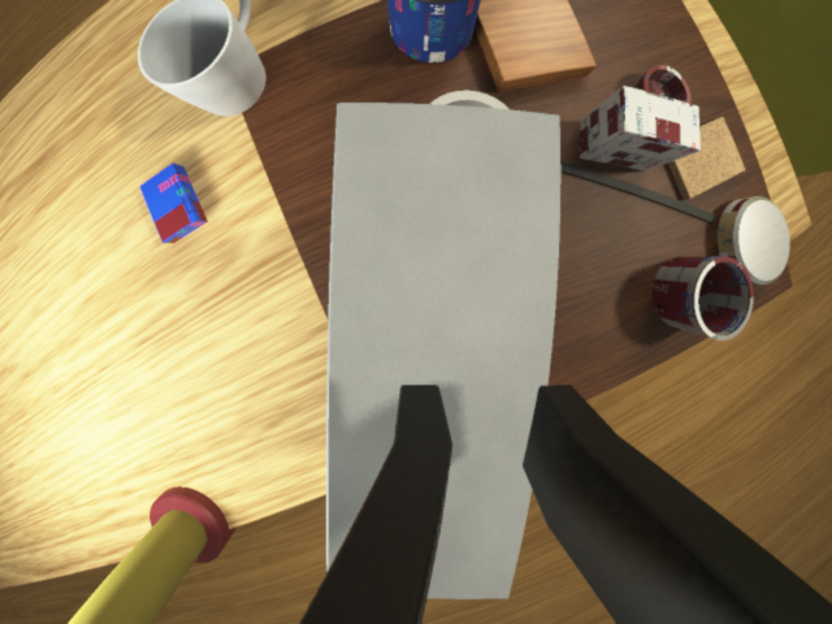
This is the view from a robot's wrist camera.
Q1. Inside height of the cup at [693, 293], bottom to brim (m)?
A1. 0.064 m

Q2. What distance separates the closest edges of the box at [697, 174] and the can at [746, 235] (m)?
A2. 0.023 m

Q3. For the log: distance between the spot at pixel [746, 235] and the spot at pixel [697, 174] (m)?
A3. 0.074 m

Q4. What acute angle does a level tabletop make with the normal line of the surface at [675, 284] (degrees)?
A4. 0°

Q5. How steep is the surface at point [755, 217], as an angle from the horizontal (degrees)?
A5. 0°

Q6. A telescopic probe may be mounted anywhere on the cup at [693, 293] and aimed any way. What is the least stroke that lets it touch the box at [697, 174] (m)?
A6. 0.054 m

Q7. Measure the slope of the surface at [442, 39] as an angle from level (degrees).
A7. 90°

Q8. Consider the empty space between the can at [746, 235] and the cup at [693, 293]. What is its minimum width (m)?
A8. 0.024 m

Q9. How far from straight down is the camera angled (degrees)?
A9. 7°

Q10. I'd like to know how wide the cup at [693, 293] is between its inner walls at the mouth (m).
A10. 0.060 m

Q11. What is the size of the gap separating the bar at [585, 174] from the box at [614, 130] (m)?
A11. 0.009 m

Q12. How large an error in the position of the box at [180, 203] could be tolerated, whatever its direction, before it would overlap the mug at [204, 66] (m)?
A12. 0.055 m

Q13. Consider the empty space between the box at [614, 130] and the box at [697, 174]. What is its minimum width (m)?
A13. 0.016 m

